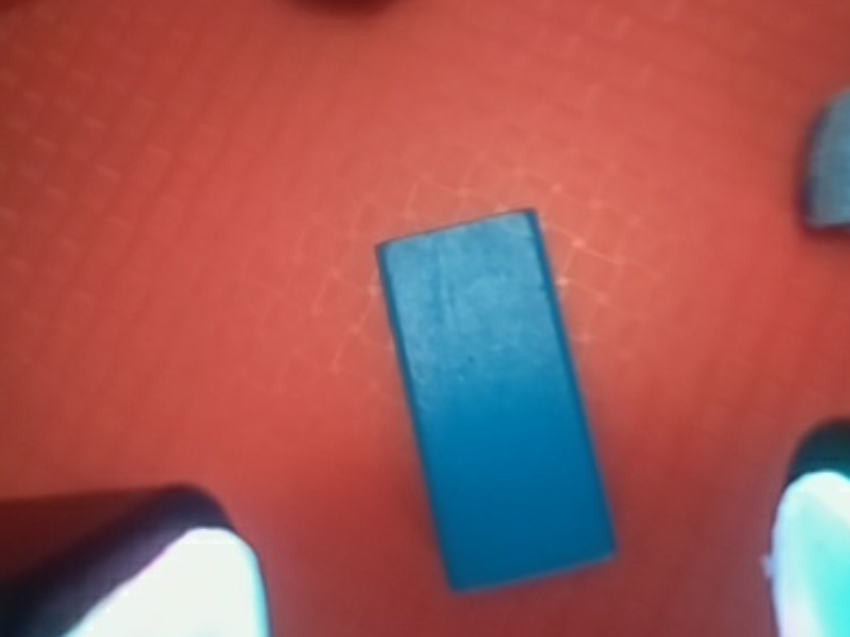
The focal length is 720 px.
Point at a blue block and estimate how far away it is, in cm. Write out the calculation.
Pixel: (521, 505)
Endpoints: (451, 229), (536, 576)
Span in the image = √((536 - 451)² + (576 - 229)²) = 357 px
Physical span ≈ 6.0 cm
Distance from the camera = focal length · physical span / span in the image = 720 · 6.0 / 357 = 12.1 cm
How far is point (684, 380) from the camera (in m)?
0.14
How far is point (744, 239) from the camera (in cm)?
13.9
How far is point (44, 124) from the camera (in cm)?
14.1
